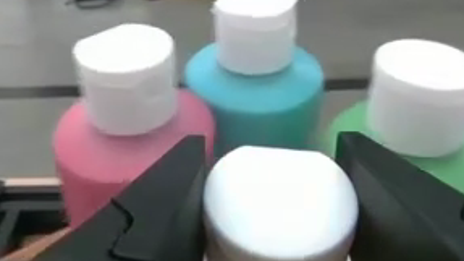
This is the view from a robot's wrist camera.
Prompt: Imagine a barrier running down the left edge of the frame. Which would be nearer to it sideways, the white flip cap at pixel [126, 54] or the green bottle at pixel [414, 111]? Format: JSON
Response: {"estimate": "the white flip cap"}

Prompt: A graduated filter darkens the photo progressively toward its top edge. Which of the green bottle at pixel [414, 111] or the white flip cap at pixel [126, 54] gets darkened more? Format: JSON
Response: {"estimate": "the white flip cap"}

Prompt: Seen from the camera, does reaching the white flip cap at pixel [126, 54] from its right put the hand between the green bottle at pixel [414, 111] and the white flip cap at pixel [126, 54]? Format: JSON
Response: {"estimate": "yes"}

